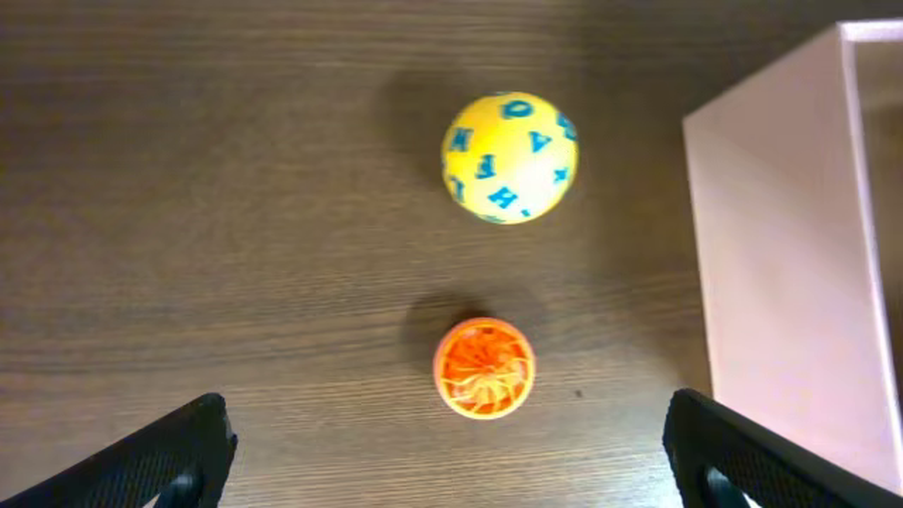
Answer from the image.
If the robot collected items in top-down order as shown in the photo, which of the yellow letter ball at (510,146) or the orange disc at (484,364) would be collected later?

The orange disc

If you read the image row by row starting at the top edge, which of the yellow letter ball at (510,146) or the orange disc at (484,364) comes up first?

The yellow letter ball

